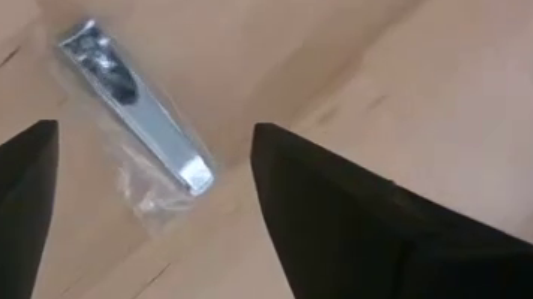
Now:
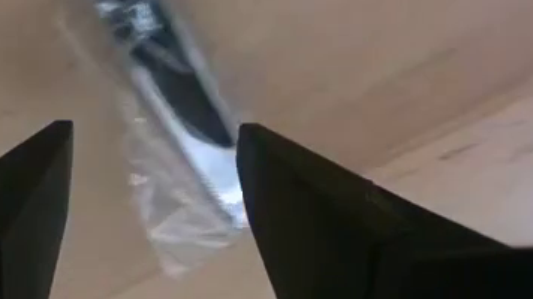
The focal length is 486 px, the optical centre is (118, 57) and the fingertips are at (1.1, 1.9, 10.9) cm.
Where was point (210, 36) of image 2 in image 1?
[148, 65]
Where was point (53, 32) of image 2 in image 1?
[49, 79]
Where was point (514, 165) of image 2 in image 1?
[368, 118]
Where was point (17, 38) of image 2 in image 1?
[25, 88]
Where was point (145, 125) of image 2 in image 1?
[117, 130]
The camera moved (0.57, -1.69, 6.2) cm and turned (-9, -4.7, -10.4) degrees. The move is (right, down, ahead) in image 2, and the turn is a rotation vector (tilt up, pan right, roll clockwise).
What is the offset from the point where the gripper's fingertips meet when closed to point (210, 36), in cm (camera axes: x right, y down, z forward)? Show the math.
Same point in image 1: (148, 65)
Lens distortion: small
Without the rotation = (148, 65) rotated by (9, 4.7, 10.4) degrees = (194, -3)
Shift in y = -3 - 36 = -39 px
Pixels from centre = -3 - 57 = -60 px
Depth = (focal length * move down - pixels from centre * move ahead) / shift = (486 * (-1.69) - (-60) * 6.2) / (-39) = (-821.34 - (-372)) / (-39) = -449.34 / (-39) = 11.5 cm
Right of the camera = (x - centre x) * depth / focal length = (210 - 118) * 11.5 / 486 = 2.2 cm
Down from the camera = (y - centre y) * depth / focal length = (36 - 57) * 11.5 / 486 = -0.5 cm
Offset = (right, down, depth) - fingertips = (2.2, -0.5, 11.5) - (1.1, 1.9, 10.9) = (1.1, -2.4, 0.6) cm
Between the fingers? no
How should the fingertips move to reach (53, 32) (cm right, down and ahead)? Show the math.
Same point in image 1: (49, 79)
Lens distortion: small
Without the rotation = (49, 79) rotated by (9, 4.7, 10.4) degrees = (93, -6)
Shift in x = 93 - 53 = 40 px
Pixels from centre = 93 - 118 = -25 px
Depth = (focal length * move right - pixels from centre * move ahead) / shift = (486 * 0.57 - (-25) * 6.2) / 40 = (277.02 - (-155)) / 40 = 432.02 / 40 = 10.8 cm
Right of the camera = (x - centre x) * depth / focal length = (53 - 118) * 10.8 / 486 = -1.4 cm
Down from the camera = (y - centre y) * depth / focal length = (32 - 57) * 10.8 / 486 = -0.6 cm
Offset = (right, down, depth) - fingertips = (-1.4, -0.6, 10.8) - (1.1, 1.9, 10.9) = (-2.5, -2.5, -0.1) cm
Between the fingers? no
